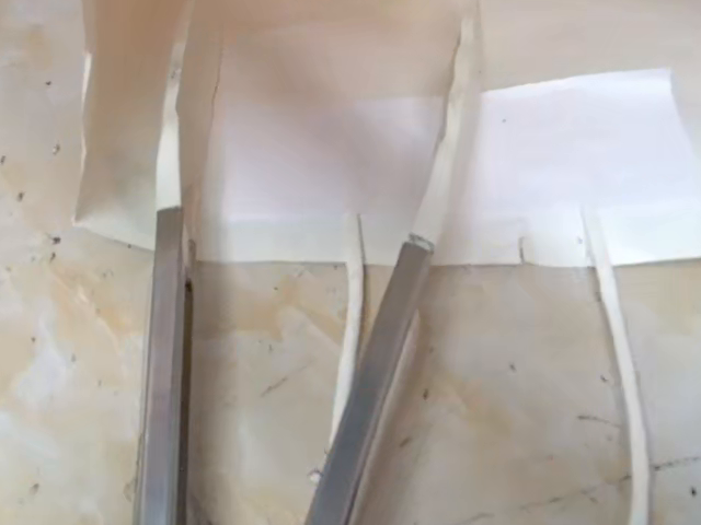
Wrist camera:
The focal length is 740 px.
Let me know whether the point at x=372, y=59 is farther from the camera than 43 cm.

no

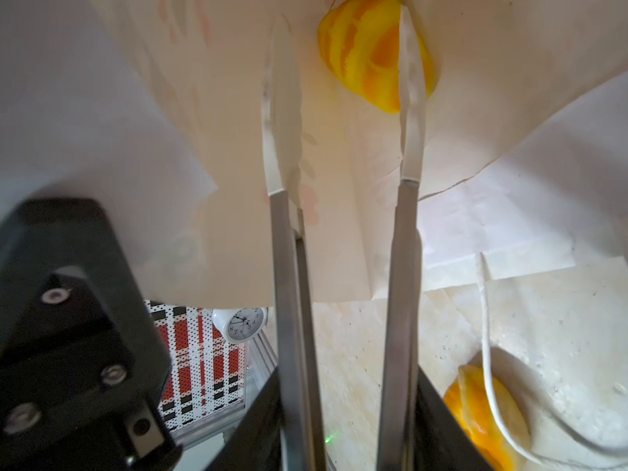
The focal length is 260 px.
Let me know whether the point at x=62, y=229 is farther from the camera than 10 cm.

no

